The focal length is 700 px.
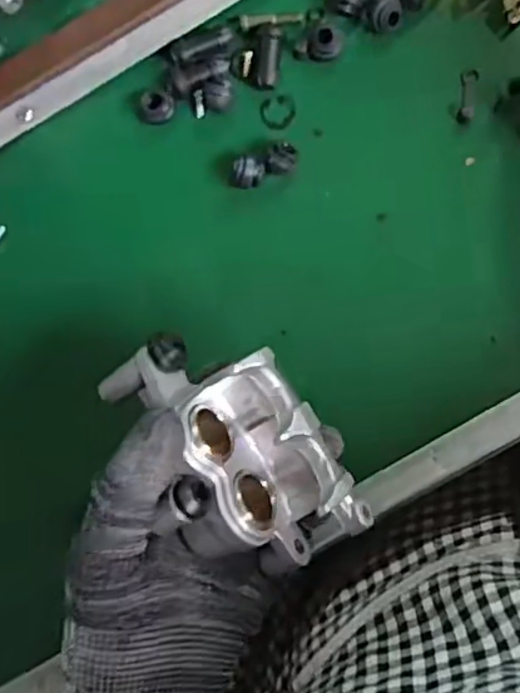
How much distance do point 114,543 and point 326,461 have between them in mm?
88

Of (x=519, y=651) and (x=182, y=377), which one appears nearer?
(x=519, y=651)

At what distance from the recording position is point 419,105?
35.4 cm

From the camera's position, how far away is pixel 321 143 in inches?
14.45

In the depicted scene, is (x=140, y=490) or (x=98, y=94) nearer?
(x=140, y=490)

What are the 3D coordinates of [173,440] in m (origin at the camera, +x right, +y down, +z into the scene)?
(-0.031, 0.035, 0.266)

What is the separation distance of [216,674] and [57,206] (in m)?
0.253

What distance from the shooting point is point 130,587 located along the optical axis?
0.259 metres

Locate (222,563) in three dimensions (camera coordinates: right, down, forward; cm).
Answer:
(-1.4, 9.0, 29.7)

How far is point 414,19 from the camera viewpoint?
1.163 feet

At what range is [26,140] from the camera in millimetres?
399

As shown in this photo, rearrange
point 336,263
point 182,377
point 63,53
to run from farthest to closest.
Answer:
point 63,53 > point 336,263 > point 182,377

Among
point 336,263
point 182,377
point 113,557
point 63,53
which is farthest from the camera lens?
point 63,53

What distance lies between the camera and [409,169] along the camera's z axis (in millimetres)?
352

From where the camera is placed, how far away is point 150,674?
0.264 metres

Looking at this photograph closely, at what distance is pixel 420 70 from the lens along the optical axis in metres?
0.354

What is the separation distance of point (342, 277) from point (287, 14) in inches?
5.71

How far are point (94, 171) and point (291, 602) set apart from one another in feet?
0.926

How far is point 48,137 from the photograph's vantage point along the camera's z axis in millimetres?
397

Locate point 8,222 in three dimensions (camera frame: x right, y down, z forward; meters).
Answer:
(-0.135, -0.068, 0.401)

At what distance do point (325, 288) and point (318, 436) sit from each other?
0.096 metres

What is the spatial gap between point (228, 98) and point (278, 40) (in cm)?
4.0
